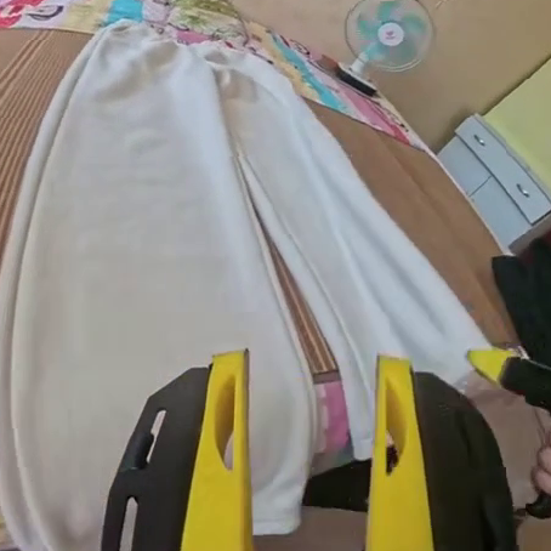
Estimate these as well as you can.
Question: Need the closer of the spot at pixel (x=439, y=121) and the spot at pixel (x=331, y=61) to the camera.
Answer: the spot at pixel (x=331, y=61)

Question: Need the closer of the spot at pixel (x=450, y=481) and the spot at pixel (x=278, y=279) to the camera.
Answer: the spot at pixel (x=450, y=481)

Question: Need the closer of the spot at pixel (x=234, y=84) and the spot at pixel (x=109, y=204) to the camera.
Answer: the spot at pixel (x=109, y=204)

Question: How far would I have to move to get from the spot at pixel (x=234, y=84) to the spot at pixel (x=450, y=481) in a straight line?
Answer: 30.5 inches

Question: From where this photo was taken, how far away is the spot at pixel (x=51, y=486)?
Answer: 6.0 inches

